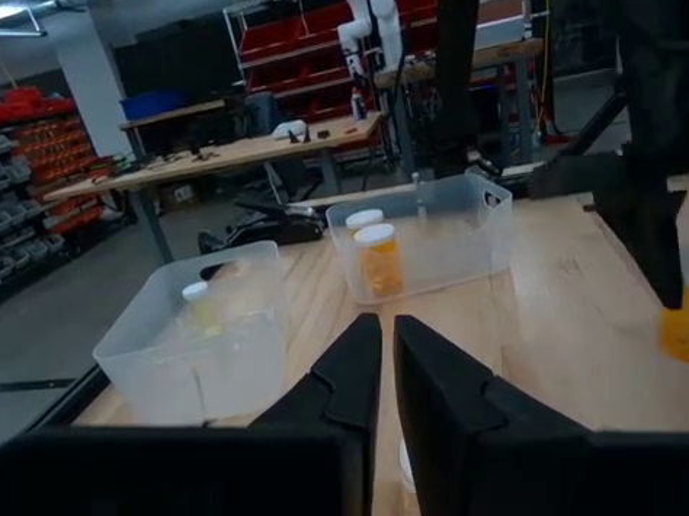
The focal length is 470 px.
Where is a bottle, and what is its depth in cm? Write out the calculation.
Pixel: (381, 262)
Edges: (373, 225), (386, 296)
Apparent span = √((386 - 373)² + (296 - 225)²) = 72 px
Physical span ≈ 8.0 cm
Distance from the camera = focal length · physical span / apparent span = 470 · 8.0 / 72 = 52.2 cm
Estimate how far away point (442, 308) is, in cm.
48.5
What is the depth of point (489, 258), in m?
0.521
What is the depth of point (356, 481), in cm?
4.5
